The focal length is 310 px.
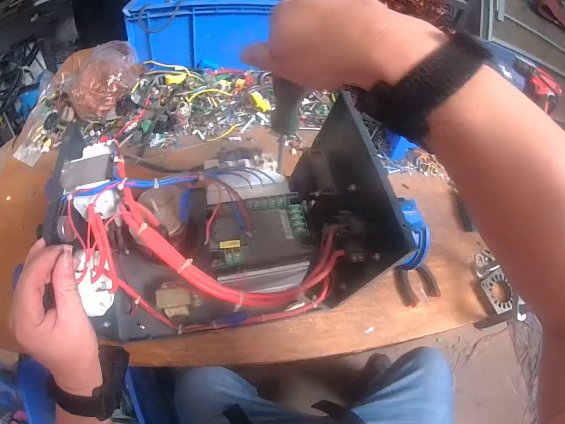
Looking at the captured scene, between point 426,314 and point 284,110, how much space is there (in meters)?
0.36

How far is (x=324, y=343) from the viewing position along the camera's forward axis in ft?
1.27

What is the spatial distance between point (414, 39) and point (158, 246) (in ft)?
0.79

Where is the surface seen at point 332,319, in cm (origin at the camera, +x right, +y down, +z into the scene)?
(6.7, 14.7, 40.8)

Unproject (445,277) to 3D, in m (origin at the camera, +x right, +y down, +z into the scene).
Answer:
(0.265, 0.107, 0.453)

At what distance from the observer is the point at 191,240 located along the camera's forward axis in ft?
1.24

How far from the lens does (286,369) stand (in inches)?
40.84

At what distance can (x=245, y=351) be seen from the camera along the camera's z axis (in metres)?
0.38

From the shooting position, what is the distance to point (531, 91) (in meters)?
0.67

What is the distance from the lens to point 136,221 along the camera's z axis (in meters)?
0.25

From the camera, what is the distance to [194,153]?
0.52 metres

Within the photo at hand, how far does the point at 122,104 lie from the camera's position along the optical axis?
540 mm

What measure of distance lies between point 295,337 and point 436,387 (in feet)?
1.18

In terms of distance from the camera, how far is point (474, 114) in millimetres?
117

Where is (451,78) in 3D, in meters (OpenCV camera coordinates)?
(0.075, -0.062, 0.119)
